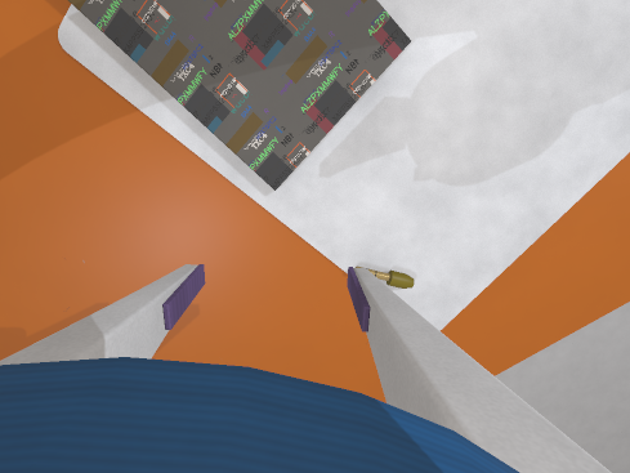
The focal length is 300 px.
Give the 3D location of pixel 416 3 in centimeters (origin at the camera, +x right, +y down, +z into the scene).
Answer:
(7.0, -16.0, 20.7)

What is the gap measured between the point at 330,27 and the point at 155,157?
0.159 metres

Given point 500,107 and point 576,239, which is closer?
point 500,107

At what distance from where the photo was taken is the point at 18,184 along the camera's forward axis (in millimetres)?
236

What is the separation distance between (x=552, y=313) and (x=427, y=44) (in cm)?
25.5

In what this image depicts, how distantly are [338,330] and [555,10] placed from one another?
29.1cm

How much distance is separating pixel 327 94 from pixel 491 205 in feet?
0.517

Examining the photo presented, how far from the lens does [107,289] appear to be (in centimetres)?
26.2

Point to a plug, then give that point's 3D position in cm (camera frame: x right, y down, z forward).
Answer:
(394, 279), at (6.5, 3.5, 24.8)

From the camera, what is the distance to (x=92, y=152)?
0.231 m

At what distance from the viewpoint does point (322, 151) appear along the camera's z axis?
0.232 metres

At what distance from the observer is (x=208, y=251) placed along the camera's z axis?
0.254m

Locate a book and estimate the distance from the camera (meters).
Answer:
(253, 58), 0.205 meters

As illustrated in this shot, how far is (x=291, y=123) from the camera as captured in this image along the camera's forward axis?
0.216m

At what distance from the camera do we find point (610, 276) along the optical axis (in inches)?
10.52

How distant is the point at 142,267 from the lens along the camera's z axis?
0.257 meters

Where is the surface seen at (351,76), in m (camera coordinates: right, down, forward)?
(0.025, -0.111, 0.209)

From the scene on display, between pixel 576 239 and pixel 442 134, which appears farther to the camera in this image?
pixel 576 239
